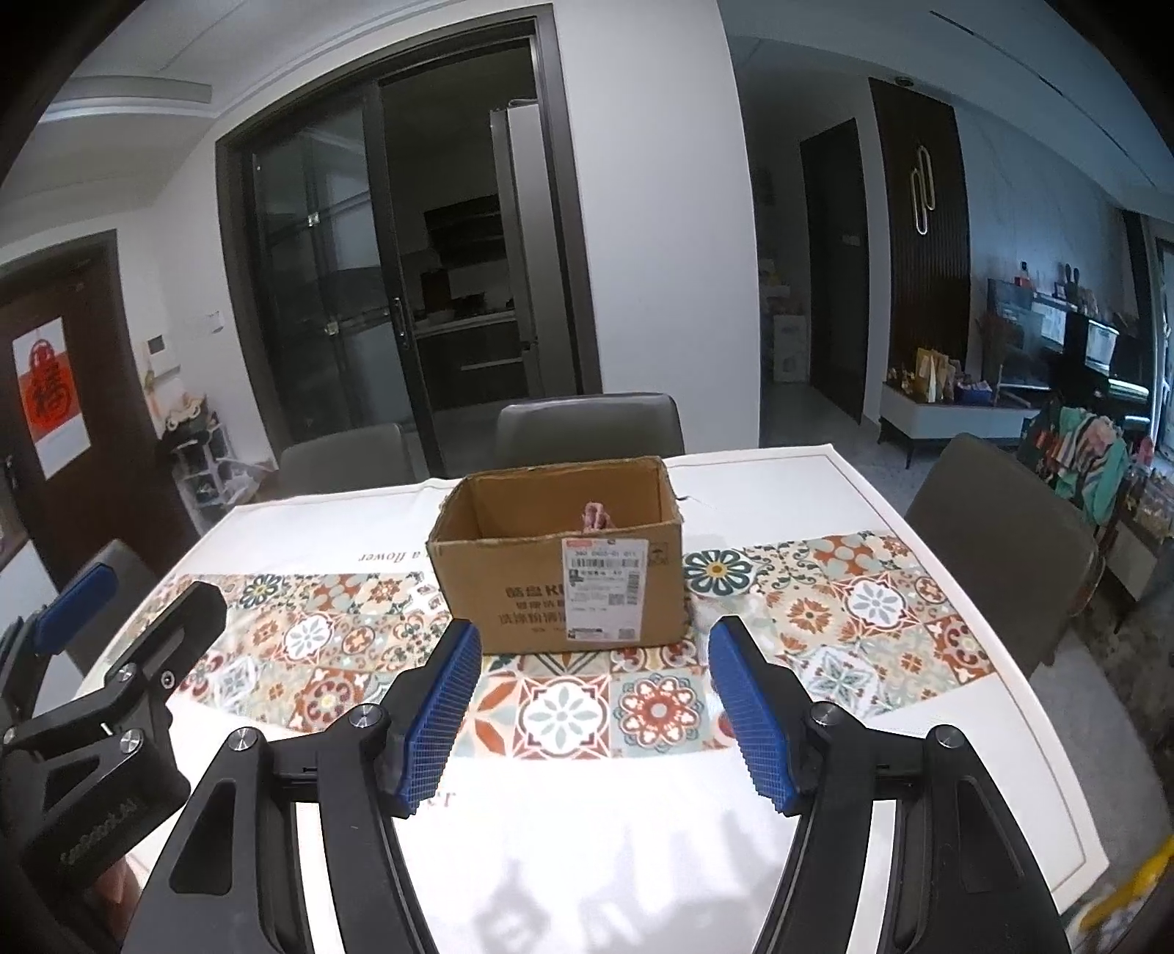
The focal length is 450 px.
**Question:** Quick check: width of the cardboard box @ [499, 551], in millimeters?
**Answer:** 223mm

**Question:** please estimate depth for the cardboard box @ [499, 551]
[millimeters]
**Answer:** 386mm

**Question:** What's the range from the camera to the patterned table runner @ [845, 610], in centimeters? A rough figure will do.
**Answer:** 45cm

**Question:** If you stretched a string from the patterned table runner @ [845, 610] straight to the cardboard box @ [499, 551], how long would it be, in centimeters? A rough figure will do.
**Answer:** 38cm

